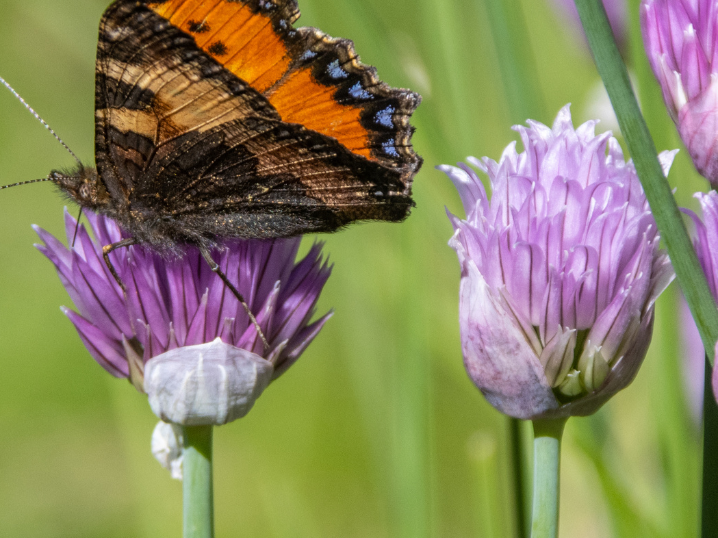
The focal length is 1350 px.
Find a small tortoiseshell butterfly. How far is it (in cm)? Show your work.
Location: (233, 105)
Opposite edges: (107, 9), (400, 218)
Size in the image = sqrt((400 - 107)^2 + (218 - 9)^2) = 360 px
Actual size ≈ 3.3 cm
Depth = focal length * actual size / size in the image = 1350 * 3.3 / 360 = 12.4 cm
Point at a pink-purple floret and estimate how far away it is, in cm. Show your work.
Location: (555, 270)
Opposite edges: (551, 416), (563, 108)
Size in the image = sqrt((563 - 551)^2 + (416 - 108)^2) = 308 px
Actual size ≈ 2.1 cm
Depth = focal length * actual size / size in the image = 1350 * 2.1 / 308 = 9.2 cm
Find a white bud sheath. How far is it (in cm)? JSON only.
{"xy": [205, 383], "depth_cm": 9.9}
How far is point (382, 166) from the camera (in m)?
0.12
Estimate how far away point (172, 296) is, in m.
0.11
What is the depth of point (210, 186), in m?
0.12
